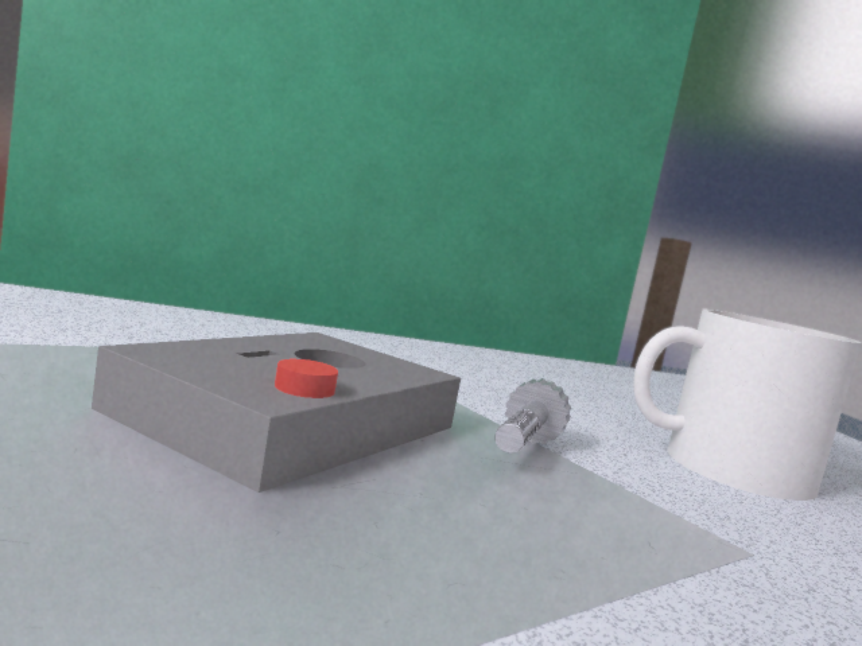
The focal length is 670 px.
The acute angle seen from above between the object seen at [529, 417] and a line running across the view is 69°.
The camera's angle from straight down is 82°.
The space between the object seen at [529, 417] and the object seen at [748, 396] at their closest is 4.8 cm.
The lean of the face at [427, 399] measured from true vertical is 0°.
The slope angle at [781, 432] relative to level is 90°.
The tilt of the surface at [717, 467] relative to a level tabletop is 90°.
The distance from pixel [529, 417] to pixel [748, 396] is 13.5 cm.
